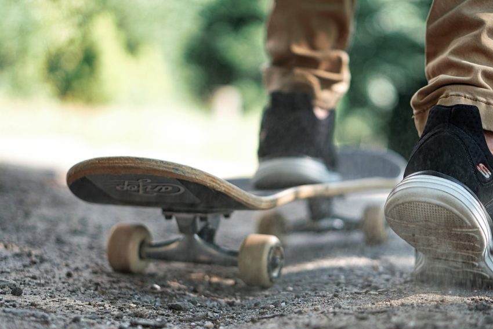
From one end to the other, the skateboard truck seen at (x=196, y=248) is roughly 228 mm.
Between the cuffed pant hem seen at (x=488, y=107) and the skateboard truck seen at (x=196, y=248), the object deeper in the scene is the skateboard truck.
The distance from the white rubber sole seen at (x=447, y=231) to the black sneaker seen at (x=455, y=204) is 37 mm.
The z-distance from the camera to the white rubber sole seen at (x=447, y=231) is 906 mm.
